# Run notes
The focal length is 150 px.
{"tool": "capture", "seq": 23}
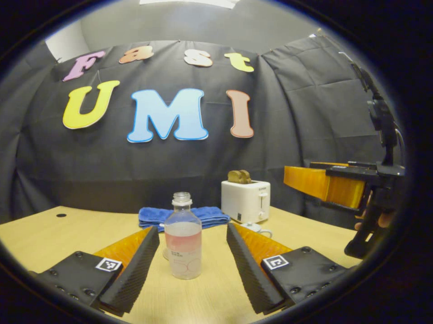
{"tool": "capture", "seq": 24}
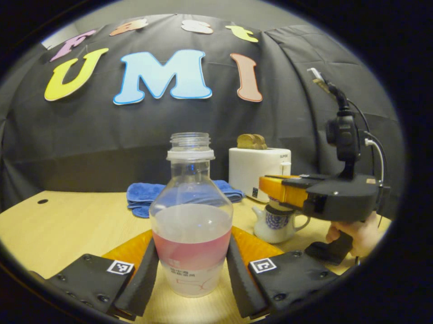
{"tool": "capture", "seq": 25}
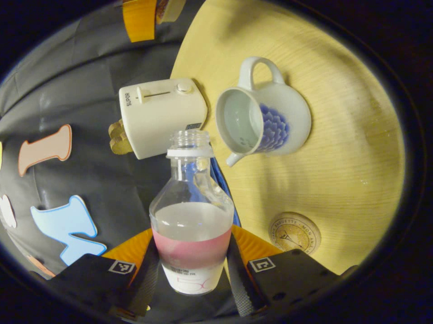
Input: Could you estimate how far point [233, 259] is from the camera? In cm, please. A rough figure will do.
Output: 8 cm.
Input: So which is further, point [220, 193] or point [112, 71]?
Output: Point [112, 71].
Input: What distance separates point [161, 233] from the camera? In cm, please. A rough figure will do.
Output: 8 cm.
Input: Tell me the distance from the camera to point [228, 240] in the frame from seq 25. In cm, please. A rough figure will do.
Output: 10 cm.
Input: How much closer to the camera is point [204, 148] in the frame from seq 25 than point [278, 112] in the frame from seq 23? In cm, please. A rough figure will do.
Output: 65 cm.
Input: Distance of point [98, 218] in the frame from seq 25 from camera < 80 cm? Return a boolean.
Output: True
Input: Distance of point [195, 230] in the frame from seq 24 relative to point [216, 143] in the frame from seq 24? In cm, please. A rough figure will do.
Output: 48 cm.
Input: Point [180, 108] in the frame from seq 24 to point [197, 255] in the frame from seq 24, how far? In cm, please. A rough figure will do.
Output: 52 cm.
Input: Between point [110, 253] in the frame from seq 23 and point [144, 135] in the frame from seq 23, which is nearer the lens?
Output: Point [110, 253] in the frame from seq 23.
